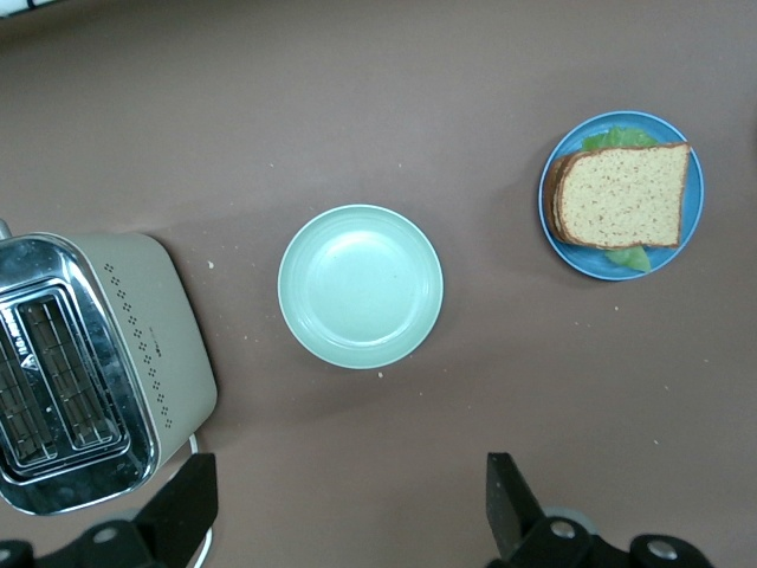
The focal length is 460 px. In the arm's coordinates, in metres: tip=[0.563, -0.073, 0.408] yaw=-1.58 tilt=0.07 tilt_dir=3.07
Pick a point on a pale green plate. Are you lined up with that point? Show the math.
Pale green plate: at (361, 283)
Where the gripper would land: (375, 288)
Offset right in the image ≈ -0.017 m
Offset up in the image ≈ 0.007 m
Image right, in the arm's axes = (cos(yaw), sin(yaw)) = (cos(-1.58), sin(-1.58)) = (-0.009, -1.000)
Image up, in the arm's axes = (-sin(yaw), cos(yaw)) = (1.000, -0.009)
Move = offset right × image right + offset up × image up = -0.017 × (-0.009, -1.000) + 0.007 × (1.000, -0.009) = (0.007, 0.017) m
New position = tip + move = (0.563, -0.073) + (0.007, 0.017) = (0.570, -0.056) m
Distance to move = √(0.007² + 0.017²) = 0.018 m
Lined up (within 0.02 m)? 0.018 < 0.02, so yes
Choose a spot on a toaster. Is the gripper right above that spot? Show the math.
Toaster: at (109, 385)
Where the gripper would land: (375, 288)
Offset right in the image ≈ -0.233 m
Offset up in the image ≈ -0.054 m
Image right, in the arm's axes = (cos(yaw), sin(yaw)) = (cos(-1.58), sin(-1.58)) = (-0.009, -1.000)
Image up, in the arm's axes = (-sin(yaw), cos(yaw)) = (1.000, -0.009)
Move = offset right × image right + offset up × image up = -0.233 × (-0.009, -1.000) + (-0.054) × (1.000, -0.009) = (-0.052, 0.233) m
New position = tip + move = (0.563, -0.073) + (-0.052, 0.233) = (0.511, 0.160) m
Distance to move = √((-0.052)² + 0.233²) = 0.239 m
Lined up (within 0.02 m)? 0.239 ≥ 0.02, so no
